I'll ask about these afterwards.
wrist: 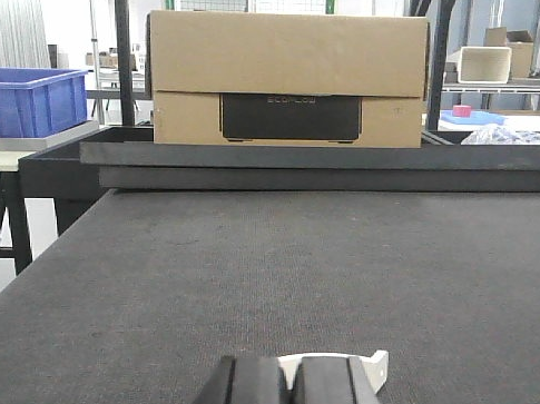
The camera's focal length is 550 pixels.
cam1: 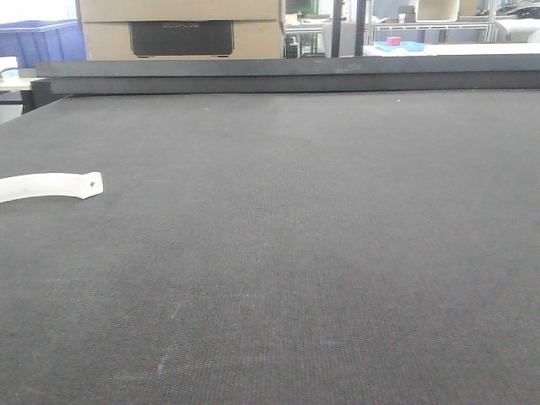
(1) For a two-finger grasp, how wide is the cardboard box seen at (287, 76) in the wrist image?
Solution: ~20.5 centimetres
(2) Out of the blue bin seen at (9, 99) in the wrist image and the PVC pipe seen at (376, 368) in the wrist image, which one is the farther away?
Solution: the blue bin
